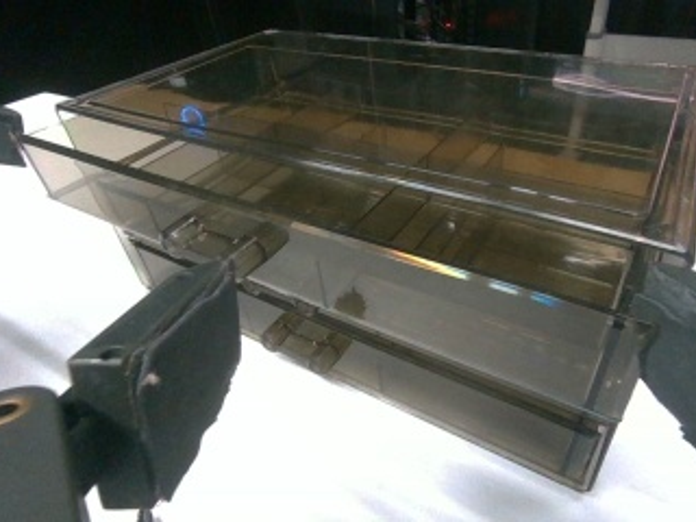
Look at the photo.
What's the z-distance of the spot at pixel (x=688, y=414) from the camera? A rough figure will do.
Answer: About 7 cm
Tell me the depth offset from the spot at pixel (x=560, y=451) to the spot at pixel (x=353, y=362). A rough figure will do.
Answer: About 4 cm
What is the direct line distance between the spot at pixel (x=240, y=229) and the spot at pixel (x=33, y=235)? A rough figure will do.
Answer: About 26 cm
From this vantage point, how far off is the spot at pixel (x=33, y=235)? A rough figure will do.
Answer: About 33 cm
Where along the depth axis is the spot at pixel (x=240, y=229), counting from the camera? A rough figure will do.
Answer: About 14 cm
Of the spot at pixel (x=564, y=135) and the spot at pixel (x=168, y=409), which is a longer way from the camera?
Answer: The spot at pixel (x=564, y=135)
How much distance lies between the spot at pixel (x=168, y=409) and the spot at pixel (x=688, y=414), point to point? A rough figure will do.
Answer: About 8 cm
